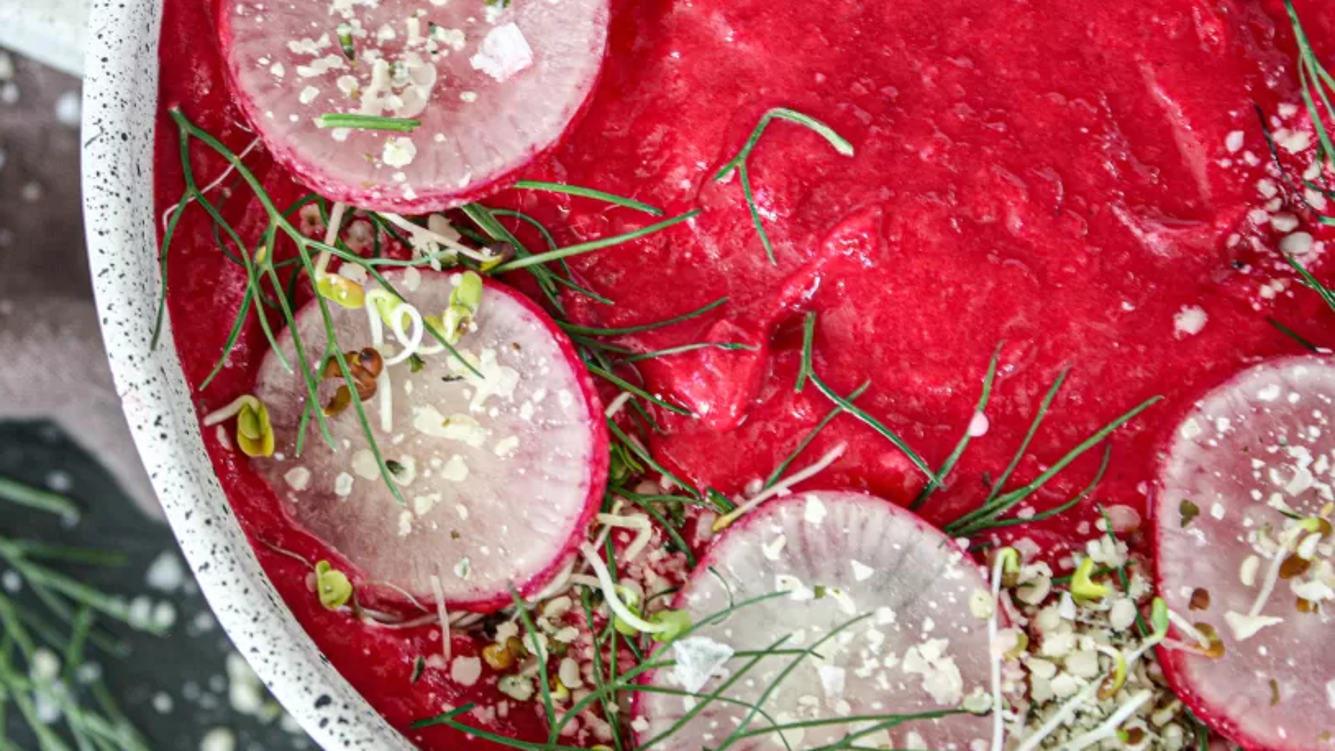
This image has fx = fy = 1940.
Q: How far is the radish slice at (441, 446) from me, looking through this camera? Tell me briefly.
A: Estimated at 16.1 centimetres.
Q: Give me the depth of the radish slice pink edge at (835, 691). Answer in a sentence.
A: Its depth is about 16.4 centimetres.
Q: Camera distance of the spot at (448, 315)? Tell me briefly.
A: Depth: 15.9 centimetres.
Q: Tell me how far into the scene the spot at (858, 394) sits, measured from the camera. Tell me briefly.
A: Depth: 16.3 centimetres.
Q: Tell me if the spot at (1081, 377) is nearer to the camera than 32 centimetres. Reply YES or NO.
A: YES.
